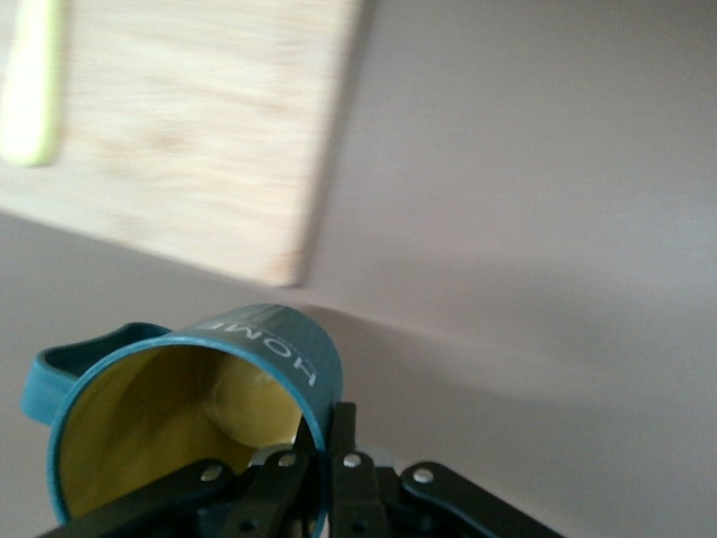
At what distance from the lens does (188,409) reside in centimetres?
19.4

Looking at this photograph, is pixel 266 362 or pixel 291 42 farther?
pixel 291 42

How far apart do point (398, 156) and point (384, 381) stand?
0.399 ft

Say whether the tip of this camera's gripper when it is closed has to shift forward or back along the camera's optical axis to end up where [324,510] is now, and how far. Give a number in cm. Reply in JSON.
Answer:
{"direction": "back", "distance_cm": 3.9}

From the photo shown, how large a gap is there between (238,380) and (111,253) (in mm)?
118

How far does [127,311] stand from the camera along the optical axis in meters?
0.256

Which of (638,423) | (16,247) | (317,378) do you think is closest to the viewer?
(317,378)

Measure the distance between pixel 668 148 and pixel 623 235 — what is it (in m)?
0.046

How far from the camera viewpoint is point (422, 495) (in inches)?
4.03

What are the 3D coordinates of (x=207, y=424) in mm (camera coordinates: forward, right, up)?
(200, -71, -71)

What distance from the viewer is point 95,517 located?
0.311 ft

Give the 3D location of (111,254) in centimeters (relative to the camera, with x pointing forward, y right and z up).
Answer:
(25.2, -14.6, 0.9)

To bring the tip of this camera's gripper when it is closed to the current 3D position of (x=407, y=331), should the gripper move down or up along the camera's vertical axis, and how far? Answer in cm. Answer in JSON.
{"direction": "up", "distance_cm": 2.7}

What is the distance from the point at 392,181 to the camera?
0.225 m

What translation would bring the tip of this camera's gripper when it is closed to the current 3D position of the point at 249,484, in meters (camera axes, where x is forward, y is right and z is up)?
(-0.051, -0.018, 0.004)

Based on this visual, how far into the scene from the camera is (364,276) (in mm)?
234

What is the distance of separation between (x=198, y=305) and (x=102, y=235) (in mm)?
66

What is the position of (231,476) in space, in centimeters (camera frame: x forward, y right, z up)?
(11.4, -3.4, -5.4)

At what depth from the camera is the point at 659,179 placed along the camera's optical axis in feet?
0.684

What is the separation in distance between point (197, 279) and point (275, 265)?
0.051 meters

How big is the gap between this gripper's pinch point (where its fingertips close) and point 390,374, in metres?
0.080

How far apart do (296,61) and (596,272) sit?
0.184 metres

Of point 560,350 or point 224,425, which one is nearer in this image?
point 224,425

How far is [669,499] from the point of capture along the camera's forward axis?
228 mm

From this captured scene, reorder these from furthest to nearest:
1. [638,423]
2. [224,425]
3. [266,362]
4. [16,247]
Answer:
[16,247]
[638,423]
[224,425]
[266,362]

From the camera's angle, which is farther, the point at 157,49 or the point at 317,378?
the point at 157,49

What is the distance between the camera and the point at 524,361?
0.749 ft
